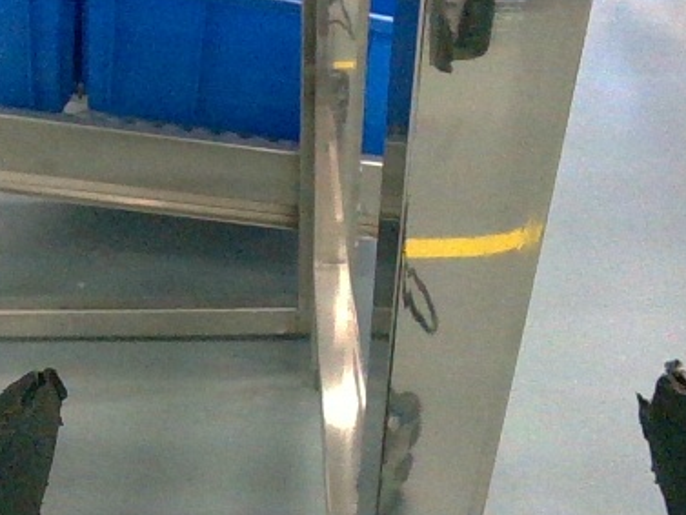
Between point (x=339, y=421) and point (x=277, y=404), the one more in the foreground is point (x=339, y=421).
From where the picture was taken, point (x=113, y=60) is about 0.824 m away.
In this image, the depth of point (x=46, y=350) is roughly 0.936 m.
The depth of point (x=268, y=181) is 0.866 m.
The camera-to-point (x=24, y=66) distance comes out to 0.815 m.
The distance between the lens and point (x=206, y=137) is 0.852 m.
